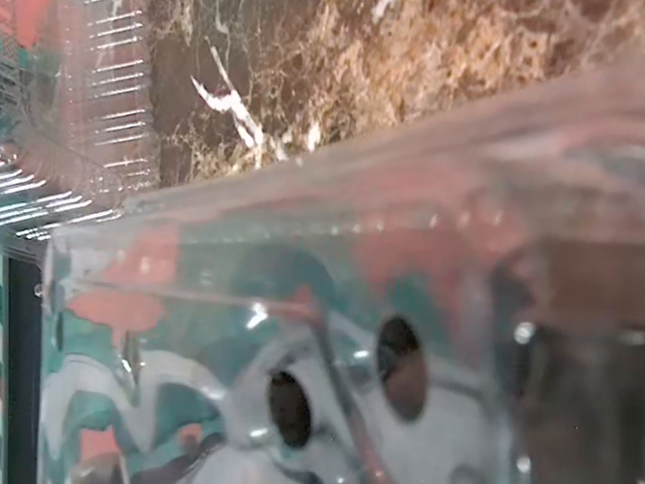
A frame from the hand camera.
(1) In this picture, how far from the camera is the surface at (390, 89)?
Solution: 188 millimeters
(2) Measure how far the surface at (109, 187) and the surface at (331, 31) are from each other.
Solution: 167 millimeters
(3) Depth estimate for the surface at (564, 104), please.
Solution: 133 millimeters
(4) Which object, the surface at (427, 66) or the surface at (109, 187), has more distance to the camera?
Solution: The surface at (109, 187)
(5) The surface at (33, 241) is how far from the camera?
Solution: 348 millimeters
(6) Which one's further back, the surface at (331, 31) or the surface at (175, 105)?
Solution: The surface at (175, 105)
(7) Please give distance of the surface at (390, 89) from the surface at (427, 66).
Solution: 16 millimeters
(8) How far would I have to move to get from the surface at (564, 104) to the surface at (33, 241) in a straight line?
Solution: 283 millimeters
